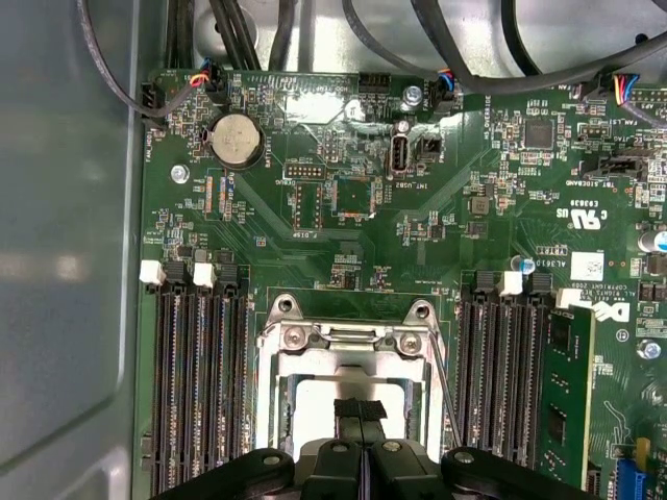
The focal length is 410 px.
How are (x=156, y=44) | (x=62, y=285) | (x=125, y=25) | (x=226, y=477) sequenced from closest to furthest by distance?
1. (x=226, y=477)
2. (x=62, y=285)
3. (x=125, y=25)
4. (x=156, y=44)

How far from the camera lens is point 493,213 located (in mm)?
167

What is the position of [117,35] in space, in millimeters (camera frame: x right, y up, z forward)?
(-81, 82, 153)

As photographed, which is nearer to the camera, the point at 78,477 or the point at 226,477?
the point at 226,477

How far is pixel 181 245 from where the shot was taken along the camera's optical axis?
17.1cm

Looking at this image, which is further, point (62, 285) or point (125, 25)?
point (125, 25)

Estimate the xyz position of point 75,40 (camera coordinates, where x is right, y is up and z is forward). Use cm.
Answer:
(-8.3, 6.9, 13.0)

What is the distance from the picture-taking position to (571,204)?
16.6 centimetres

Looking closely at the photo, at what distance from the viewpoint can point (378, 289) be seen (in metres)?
0.17

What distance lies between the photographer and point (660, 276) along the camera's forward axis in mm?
166

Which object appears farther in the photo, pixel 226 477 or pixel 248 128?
pixel 248 128

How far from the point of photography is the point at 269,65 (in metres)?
0.18

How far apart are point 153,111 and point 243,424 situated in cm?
12.9

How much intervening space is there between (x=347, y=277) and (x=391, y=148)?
0.177 ft

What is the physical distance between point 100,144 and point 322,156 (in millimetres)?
82

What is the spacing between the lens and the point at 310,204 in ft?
0.56

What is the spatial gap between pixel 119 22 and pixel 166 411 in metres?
0.15

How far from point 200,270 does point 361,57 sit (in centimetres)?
11.5

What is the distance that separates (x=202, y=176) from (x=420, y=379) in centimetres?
12.1

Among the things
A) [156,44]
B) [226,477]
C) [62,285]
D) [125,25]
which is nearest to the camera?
[226,477]

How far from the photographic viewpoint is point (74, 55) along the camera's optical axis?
130 mm

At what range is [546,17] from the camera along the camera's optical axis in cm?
17.8

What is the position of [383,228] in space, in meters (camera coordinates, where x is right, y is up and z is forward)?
(0.020, 0.011, 0.169)
